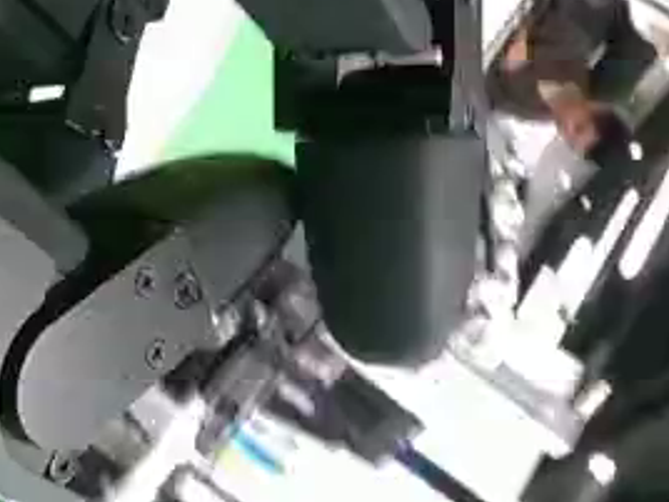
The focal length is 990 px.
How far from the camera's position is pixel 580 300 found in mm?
5943

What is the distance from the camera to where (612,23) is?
331.9 centimetres

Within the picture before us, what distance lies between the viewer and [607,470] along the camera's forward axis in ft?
18.545

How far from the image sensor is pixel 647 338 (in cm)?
594.8

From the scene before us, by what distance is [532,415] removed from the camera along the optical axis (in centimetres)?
345.2

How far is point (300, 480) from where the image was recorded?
14.145 feet

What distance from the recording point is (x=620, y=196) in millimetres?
5918

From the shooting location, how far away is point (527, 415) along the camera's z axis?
347.0 centimetres
